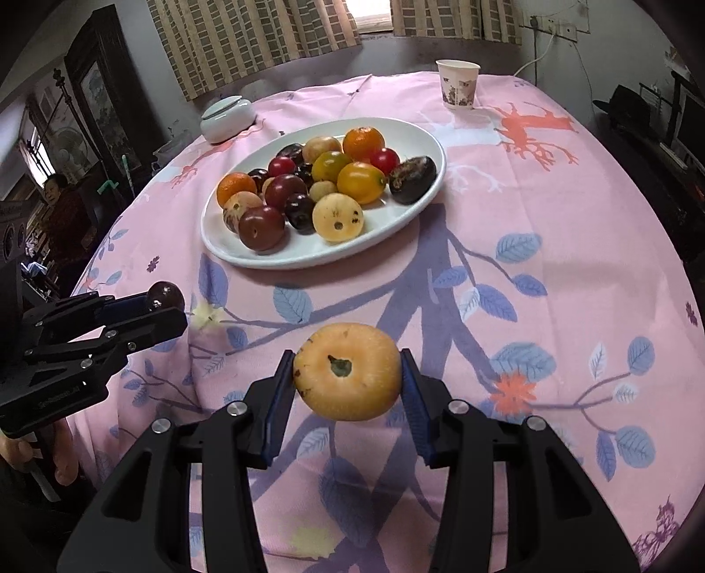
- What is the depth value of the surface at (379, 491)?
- ~11.4cm.
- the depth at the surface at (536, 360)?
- ~12.9cm.
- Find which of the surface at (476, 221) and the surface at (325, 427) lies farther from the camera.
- The surface at (476, 221).
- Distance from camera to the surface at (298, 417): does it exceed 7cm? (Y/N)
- Y.
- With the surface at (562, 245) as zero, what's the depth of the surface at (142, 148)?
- ~98.4cm.
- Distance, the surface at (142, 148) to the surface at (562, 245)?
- ~193.4cm.
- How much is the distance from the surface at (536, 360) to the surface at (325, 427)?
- ~13.2cm.
